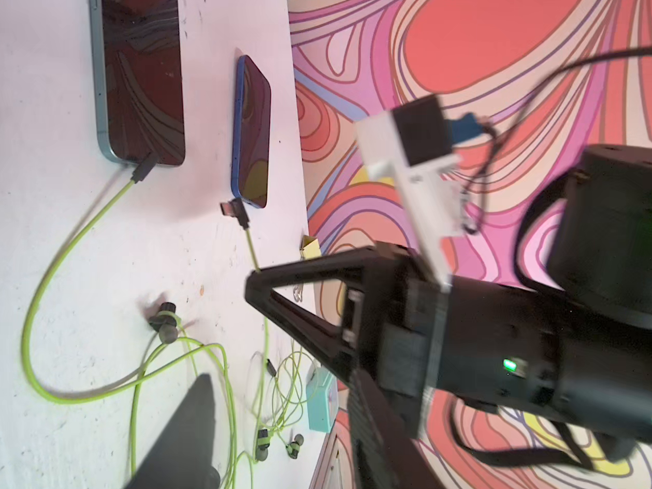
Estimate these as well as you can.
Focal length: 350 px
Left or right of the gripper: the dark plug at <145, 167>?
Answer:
Left.
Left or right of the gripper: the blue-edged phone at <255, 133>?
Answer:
Left.
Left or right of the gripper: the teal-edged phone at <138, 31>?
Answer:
Left.
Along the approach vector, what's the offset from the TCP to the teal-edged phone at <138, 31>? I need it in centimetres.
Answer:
~17.9 cm.
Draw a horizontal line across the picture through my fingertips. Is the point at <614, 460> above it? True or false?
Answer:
False.
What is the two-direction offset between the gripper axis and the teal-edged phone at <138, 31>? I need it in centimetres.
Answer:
9.0 cm to the left, then 7.6 cm up.
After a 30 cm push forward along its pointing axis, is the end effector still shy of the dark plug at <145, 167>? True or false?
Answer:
False.
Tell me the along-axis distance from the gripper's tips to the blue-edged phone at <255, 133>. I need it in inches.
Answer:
~12.0 in.
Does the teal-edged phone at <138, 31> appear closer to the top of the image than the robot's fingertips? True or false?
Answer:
True.
